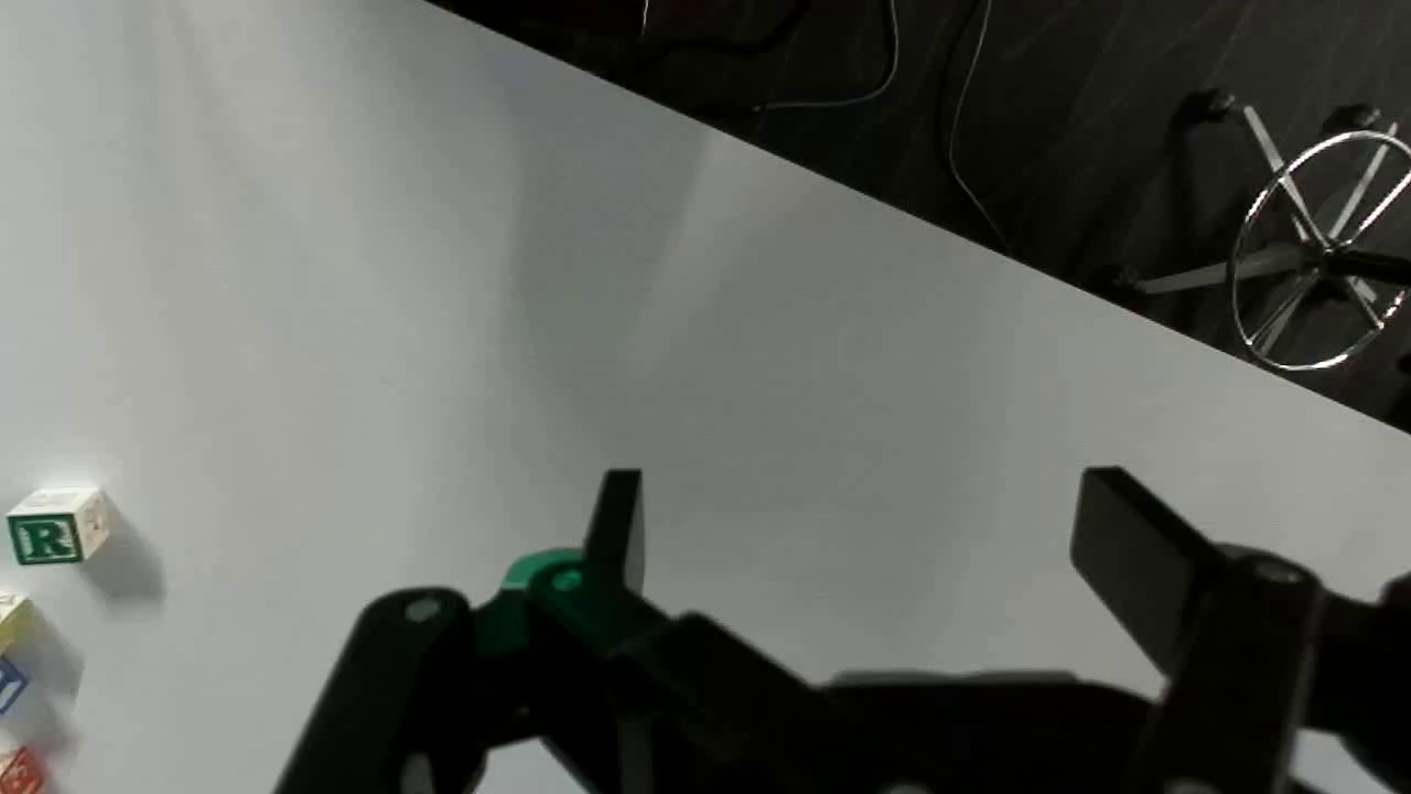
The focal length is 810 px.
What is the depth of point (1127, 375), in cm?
56.0
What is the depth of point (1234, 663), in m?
0.09
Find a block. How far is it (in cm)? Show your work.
Pixel: (61, 519)
Edges: (57, 489), (60, 563)
Apparent size = √((60 − 57)² + (563 − 489)²) = 74 px
Real size ≈ 3.9 cm
Depth = focal length × real size ÷ apparent size = 810 × 3.9 ÷ 74 = 42.7 cm
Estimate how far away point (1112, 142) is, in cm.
138.5
